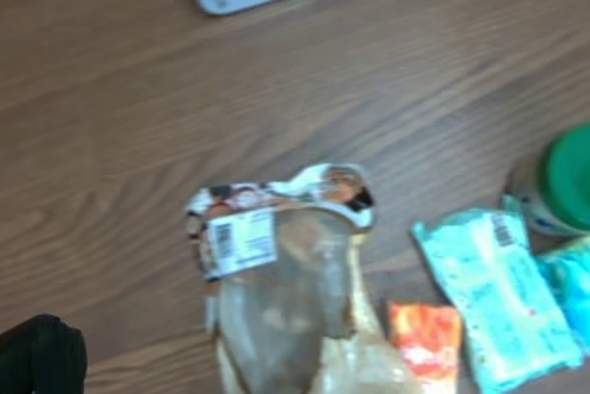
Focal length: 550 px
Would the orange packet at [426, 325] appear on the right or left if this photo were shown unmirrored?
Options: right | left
right
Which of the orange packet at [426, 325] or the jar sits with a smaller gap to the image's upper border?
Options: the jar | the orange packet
the jar
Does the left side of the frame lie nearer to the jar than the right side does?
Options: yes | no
no
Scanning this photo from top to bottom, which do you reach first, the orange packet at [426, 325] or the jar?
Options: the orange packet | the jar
the jar
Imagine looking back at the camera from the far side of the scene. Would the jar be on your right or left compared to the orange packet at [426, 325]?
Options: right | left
left
